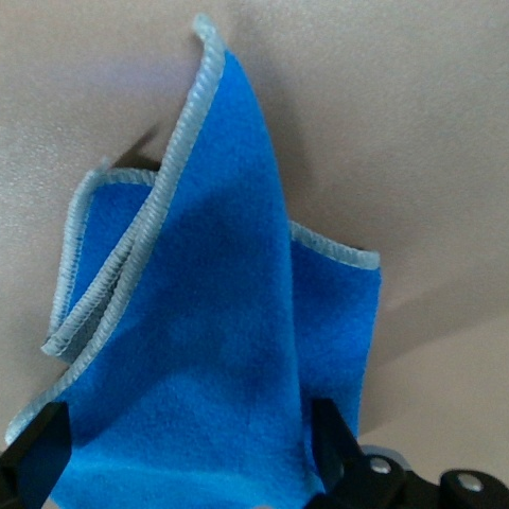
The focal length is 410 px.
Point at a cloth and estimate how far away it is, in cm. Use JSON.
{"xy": [207, 315], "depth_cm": 13.1}
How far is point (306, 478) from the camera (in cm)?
13.6
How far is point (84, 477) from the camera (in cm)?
16.1
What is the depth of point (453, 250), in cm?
14.0
